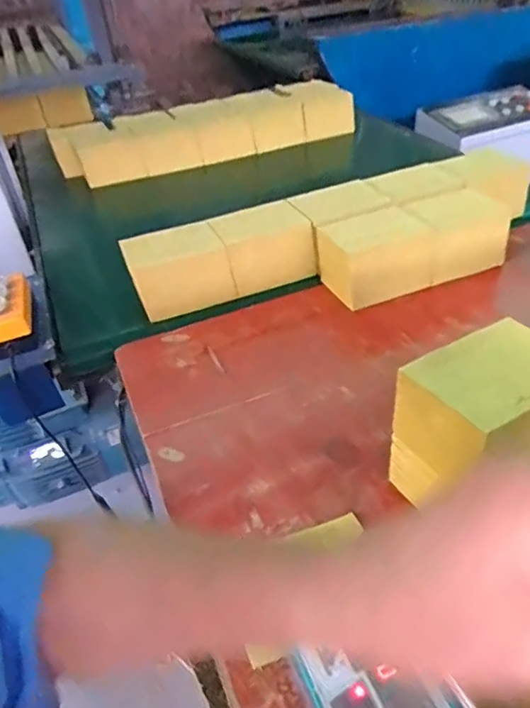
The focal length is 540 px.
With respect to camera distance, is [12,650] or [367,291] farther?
[367,291]

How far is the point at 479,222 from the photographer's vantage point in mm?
941

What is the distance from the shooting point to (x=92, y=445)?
1372mm

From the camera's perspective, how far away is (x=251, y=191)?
1623 mm

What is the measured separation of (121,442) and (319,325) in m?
0.70

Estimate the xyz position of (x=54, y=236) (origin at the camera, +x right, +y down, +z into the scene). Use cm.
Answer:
(-49.5, -27.6, 126.3)

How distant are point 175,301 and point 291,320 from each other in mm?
199

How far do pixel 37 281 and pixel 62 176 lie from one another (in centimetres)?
56.0

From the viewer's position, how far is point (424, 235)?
0.89m

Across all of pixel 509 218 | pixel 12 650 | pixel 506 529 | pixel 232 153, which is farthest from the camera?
pixel 232 153

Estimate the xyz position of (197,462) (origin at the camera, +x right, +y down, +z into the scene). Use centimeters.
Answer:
(-8.8, 14.1, 69.6)

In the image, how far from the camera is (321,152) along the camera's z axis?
5.289 feet

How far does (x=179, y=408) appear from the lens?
2.734 ft

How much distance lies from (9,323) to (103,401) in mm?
535

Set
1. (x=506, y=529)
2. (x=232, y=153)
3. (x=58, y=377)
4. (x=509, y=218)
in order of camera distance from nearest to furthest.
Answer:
(x=506, y=529) < (x=58, y=377) < (x=509, y=218) < (x=232, y=153)

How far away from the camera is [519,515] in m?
0.17

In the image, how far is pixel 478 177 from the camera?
1027 mm

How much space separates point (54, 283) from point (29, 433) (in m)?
0.39

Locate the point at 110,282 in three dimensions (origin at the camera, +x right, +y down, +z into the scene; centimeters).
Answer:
(-38.1, -17.5, 132.2)

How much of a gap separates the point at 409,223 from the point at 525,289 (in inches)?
10.62

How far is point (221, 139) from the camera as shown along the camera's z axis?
1508 mm

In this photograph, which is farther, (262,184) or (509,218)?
(262,184)

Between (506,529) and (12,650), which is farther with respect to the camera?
(12,650)
